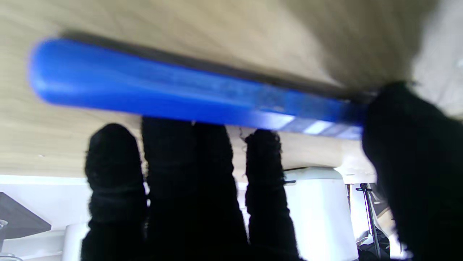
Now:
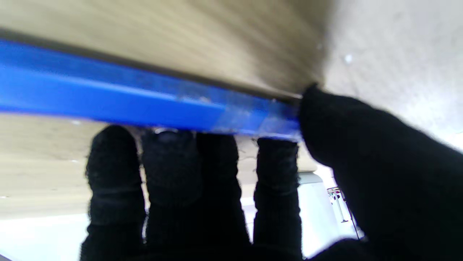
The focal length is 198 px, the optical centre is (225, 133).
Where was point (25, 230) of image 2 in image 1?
[47, 186]
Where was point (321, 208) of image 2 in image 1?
[337, 204]
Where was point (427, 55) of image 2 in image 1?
out of view
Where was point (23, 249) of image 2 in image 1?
[44, 204]
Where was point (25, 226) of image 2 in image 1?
[47, 182]
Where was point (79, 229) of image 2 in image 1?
hidden
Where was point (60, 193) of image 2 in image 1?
hidden
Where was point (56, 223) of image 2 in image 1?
[75, 183]
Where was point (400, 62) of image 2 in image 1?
out of view
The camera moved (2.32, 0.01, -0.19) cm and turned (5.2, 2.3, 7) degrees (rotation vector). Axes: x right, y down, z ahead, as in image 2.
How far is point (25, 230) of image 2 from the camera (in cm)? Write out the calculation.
Match in image 1: (47, 186)
Lens distortion: too large to triangulate
Depth by eye ≈ 34.4 cm
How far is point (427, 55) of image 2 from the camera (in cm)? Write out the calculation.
Match in image 1: out of view, so can't triangulate
Depth by eye ≈ 6.2 cm
